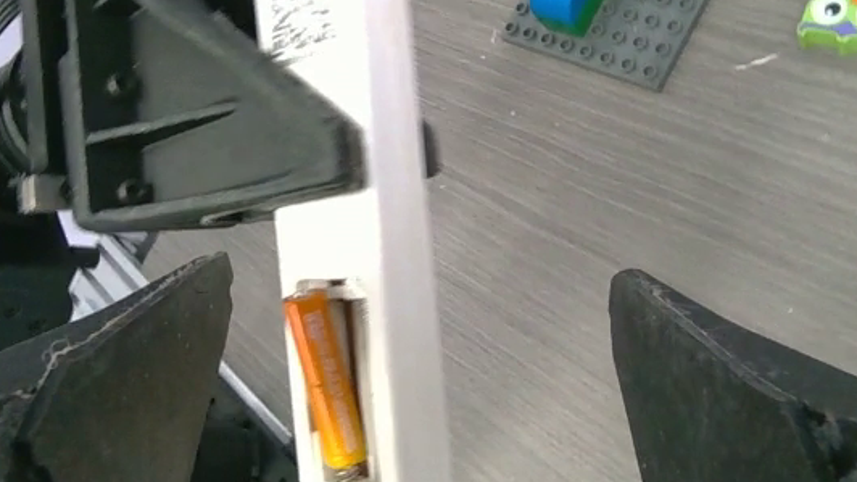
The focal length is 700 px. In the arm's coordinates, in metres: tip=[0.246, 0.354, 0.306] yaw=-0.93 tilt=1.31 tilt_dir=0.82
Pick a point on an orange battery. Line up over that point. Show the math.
Orange battery: pixel (314, 315)
Where the gripper would land: (715, 396)
Offset right in the picture ≈ -0.030 m
Offset up in the picture ≈ -0.005 m, ignoring height (the point only appears above the landing spot because of the viewpoint)
Picture right, in the arm's axes = (cos(yaw), sin(yaw)) = (cos(-0.93), sin(-0.93)) = (0.598, -0.802)
Picture up, in the arm's axes = (-sin(yaw), cos(yaw)) = (0.802, 0.598)
Move = offset right · picture right + offset up · picture up = -0.030 · (0.598, -0.802) + (-0.005) · (0.802, 0.598) = (-0.022, 0.021) m
Goal = tip + move = (0.246, 0.354) + (-0.022, 0.021) = (0.224, 0.375) m
Distance to move = √((-0.022)² + 0.021²) = 0.030 m
Already lined up (within 0.02 m)? 0.030 ≥ 0.02, so no
